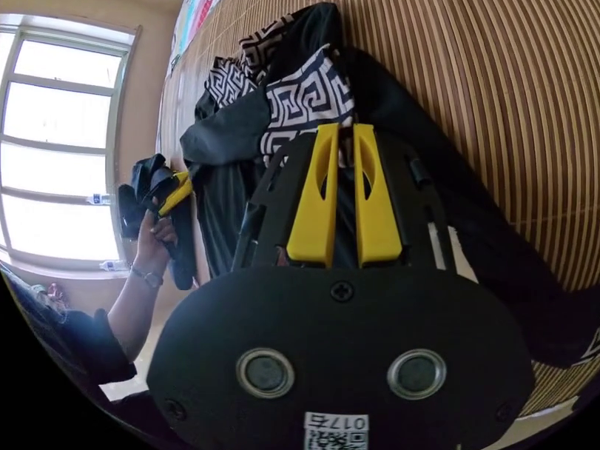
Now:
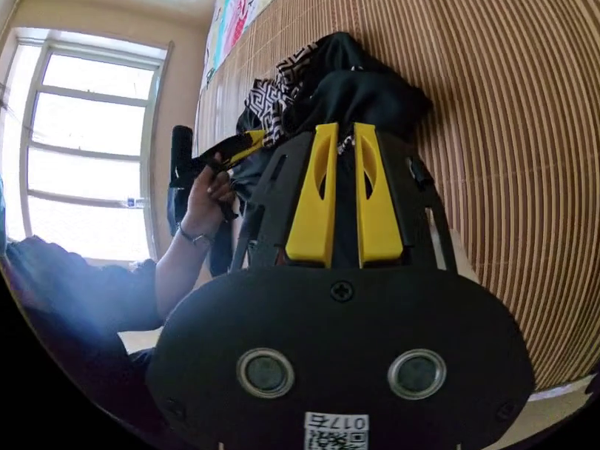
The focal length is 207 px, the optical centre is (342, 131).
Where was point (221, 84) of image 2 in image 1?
[184, 71]
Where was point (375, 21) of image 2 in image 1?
out of view
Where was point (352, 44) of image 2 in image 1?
[334, 17]
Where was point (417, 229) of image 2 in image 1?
on the gripper
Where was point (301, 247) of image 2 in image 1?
on the gripper
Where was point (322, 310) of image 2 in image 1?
on the gripper
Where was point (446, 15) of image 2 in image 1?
out of view
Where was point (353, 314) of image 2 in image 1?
on the gripper
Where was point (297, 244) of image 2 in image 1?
on the gripper
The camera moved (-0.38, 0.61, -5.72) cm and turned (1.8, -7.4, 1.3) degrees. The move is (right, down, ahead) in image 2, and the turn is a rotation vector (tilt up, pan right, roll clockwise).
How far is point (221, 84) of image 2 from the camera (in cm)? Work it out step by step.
Match in image 1: (184, 71)
Lens distortion: too large to triangulate
Depth by eye ≈ 65.7 cm
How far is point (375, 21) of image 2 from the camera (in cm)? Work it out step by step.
Match in image 1: out of view, so can't triangulate
Depth by eye ≈ 23.8 cm
